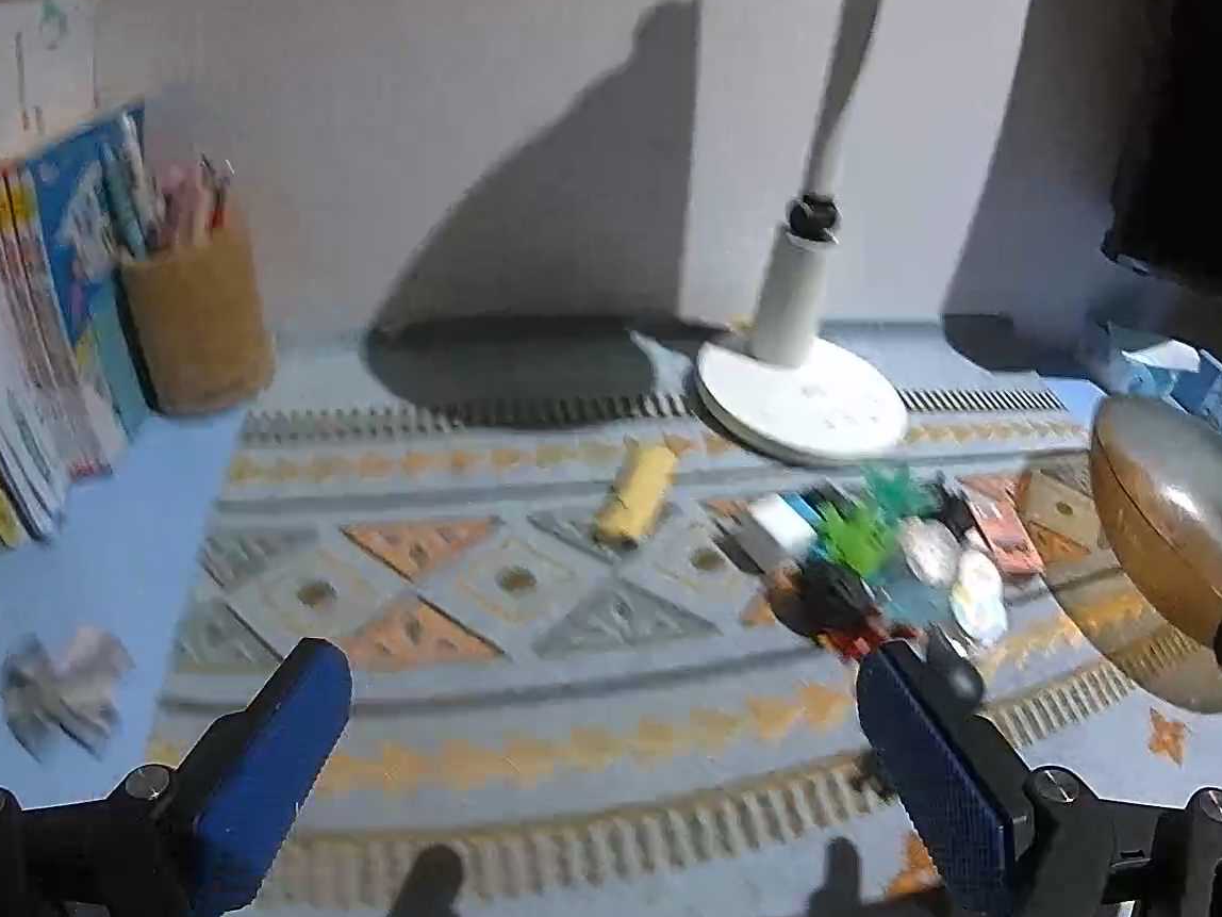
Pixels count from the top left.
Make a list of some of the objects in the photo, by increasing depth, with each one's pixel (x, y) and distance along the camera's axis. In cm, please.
- green plastic toy: [859, 540], 32.1 cm
- green plastic toy: [896, 496], 33.0 cm
- yellow block: [641, 486], 36.5 cm
- brown pen holder: [205, 345], 36.7 cm

